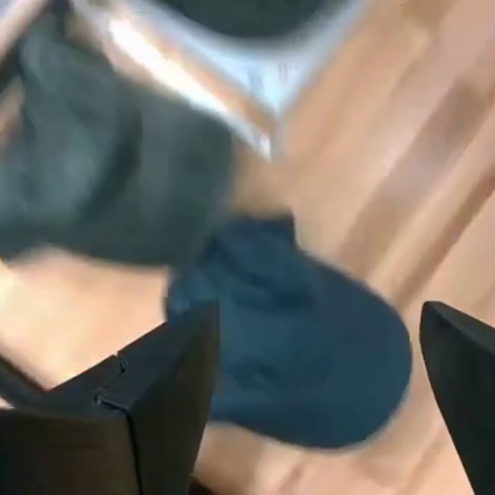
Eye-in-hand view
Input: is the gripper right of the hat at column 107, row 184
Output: Yep
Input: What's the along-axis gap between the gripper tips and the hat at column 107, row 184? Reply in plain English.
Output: Estimated 26.0 cm.
